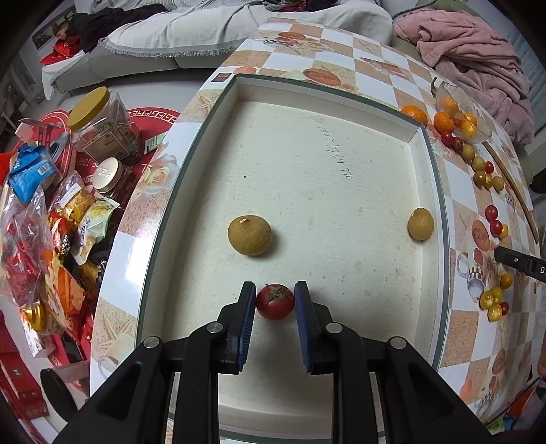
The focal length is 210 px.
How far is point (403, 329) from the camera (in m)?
0.137
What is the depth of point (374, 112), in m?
0.178
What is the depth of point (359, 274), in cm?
14.7
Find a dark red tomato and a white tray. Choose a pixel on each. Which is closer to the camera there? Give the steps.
Dark red tomato: pixel (275, 301), depth ≈ 11.3 cm
White tray: pixel (260, 156), depth ≈ 17.1 cm
Compare the depths: 11.3 < 17.1
Closer to the camera: dark red tomato
